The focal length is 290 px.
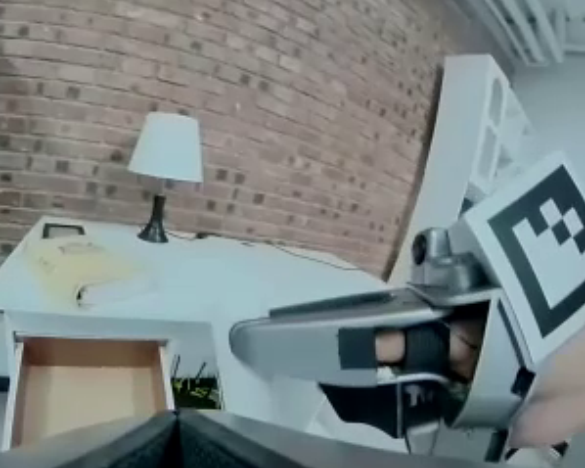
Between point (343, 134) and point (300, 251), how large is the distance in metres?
0.567

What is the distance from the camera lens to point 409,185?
5.989 feet

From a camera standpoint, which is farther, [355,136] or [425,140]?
[425,140]

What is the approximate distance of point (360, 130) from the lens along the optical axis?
1.473 m

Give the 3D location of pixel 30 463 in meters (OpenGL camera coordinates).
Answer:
(-0.060, -0.058, -0.040)

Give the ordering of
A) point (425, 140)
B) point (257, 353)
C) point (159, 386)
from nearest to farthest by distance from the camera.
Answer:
point (257, 353), point (159, 386), point (425, 140)

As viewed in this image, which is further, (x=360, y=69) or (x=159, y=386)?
(x=360, y=69)

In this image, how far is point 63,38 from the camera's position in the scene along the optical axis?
0.646 m

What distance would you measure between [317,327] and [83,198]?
3.137 ft

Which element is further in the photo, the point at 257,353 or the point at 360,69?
the point at 360,69

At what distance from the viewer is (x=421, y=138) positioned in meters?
1.794

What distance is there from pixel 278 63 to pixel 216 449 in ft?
4.183

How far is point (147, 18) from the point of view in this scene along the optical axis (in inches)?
31.22

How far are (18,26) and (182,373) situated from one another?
1.450 m

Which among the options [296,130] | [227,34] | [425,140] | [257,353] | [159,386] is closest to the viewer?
[257,353]

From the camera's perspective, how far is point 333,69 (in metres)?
1.291

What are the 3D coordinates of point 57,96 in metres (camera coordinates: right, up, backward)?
(-0.663, 0.457, -0.678)

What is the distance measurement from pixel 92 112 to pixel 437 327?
1007 millimetres

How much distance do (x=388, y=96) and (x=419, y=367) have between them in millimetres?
1646

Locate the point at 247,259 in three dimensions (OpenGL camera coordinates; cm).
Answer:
(-14.0, -8.0, -95.4)

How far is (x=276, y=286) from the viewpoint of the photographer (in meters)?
0.790

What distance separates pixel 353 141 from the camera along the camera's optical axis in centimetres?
146.1

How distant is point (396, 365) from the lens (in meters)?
0.138
